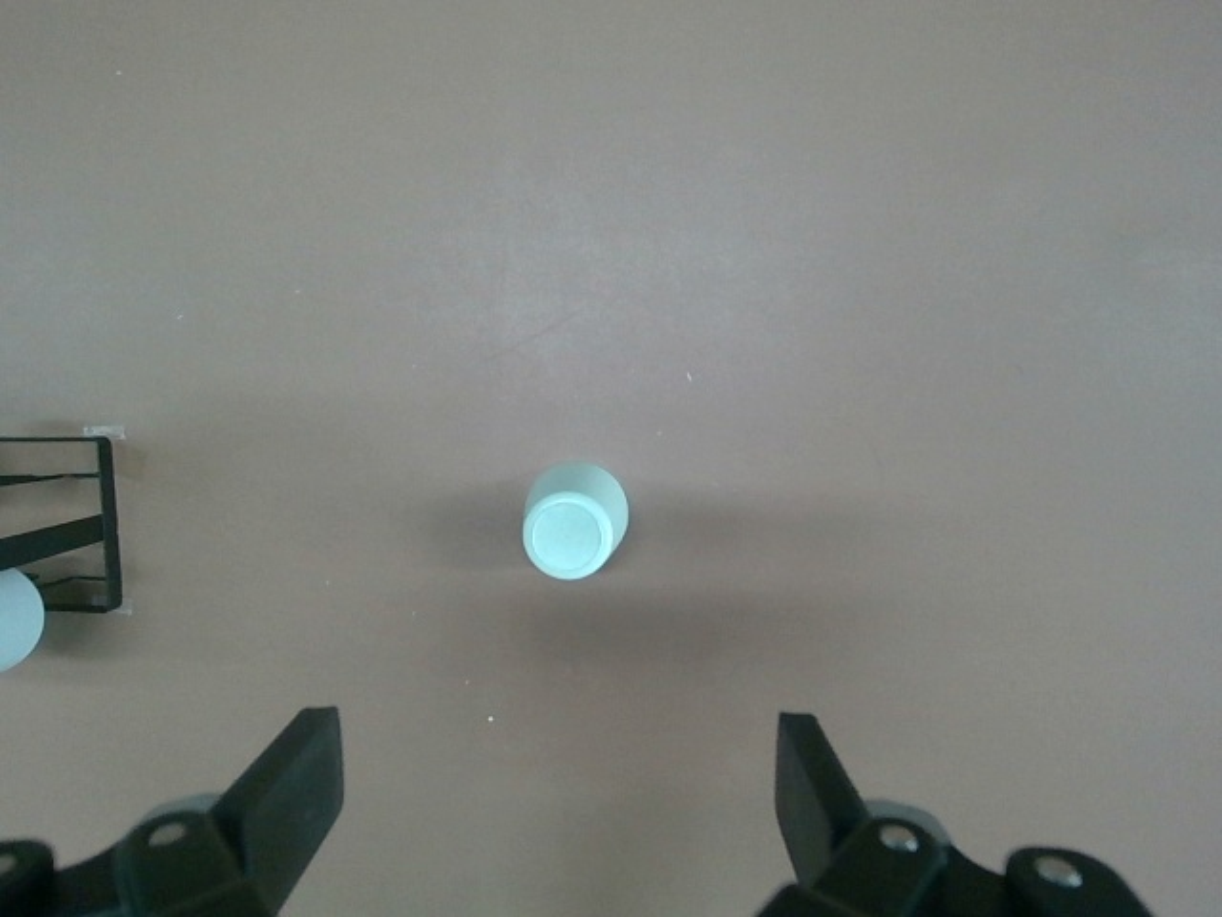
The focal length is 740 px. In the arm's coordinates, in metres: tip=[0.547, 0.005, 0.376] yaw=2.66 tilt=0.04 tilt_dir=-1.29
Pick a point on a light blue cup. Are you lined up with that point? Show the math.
Light blue cup: pixel (575, 526)
Spot straight below the gripper: (607, 514)
Gap right in the image ≈ -0.019 m
Gap up in the image ≈ -0.007 m
Image right, in the arm's axes = (cos(yaw), sin(yaw)) = (cos(2.66), sin(2.66)) = (-0.886, 0.463)
Image up, in the arm's axes = (-sin(yaw), cos(yaw)) = (-0.463, -0.886)
Move = gap right × image right + gap up × image up = -0.019 × (-0.886, 0.463) + (-0.007) × (-0.463, -0.886) = (0.020, -0.003) m
Target = tip + move = (0.547, 0.005) + (0.020, -0.003) = (0.567, 0.002) m
Length of the move = √(0.020² + (-0.003)²) = 0.02022 m
Lined up (within 0.02 m)? 0.02022 ≥ 0.02, so no
